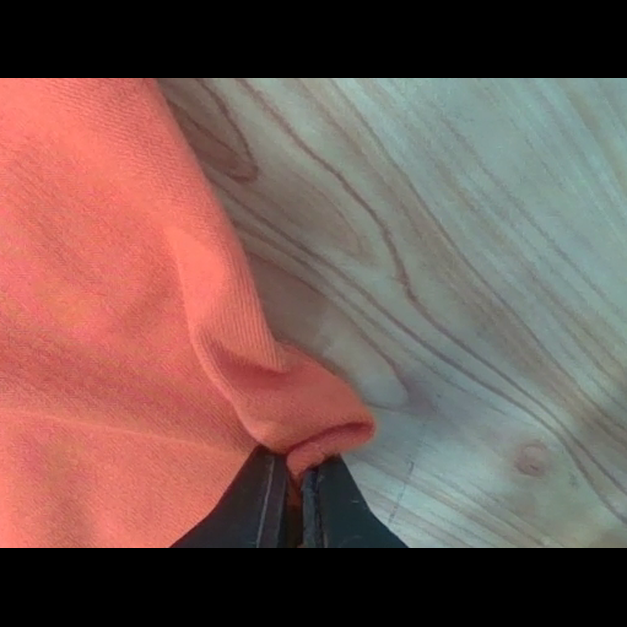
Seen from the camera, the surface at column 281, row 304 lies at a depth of 13.4 cm.
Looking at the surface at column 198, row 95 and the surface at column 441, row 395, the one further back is the surface at column 441, row 395.
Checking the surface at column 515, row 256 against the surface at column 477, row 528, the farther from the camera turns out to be the surface at column 477, row 528.
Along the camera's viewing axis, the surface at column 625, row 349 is 14.7 cm out.
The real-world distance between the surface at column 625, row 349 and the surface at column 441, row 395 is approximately 3.5 cm.
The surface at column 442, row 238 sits 13.1 cm from the camera.
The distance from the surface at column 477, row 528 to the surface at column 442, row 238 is 6.9 cm.
